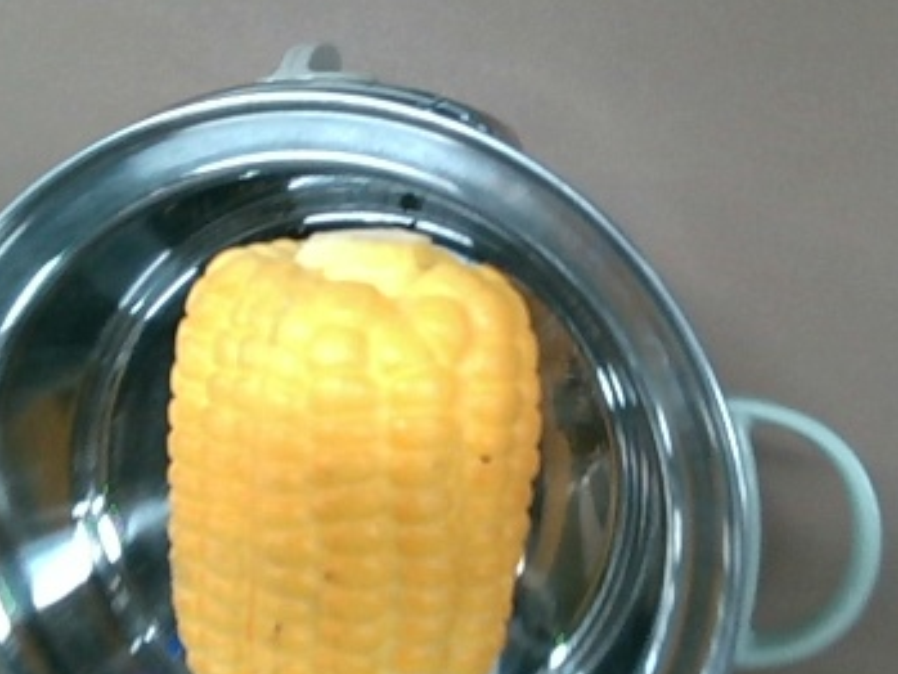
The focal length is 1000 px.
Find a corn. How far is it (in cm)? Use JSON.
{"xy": [351, 441], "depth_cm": 11.5}
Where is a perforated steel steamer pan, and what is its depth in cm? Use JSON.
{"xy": [27, 603], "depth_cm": 30.6}
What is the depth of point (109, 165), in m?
0.266
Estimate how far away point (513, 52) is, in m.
0.384
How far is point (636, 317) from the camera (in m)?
0.254
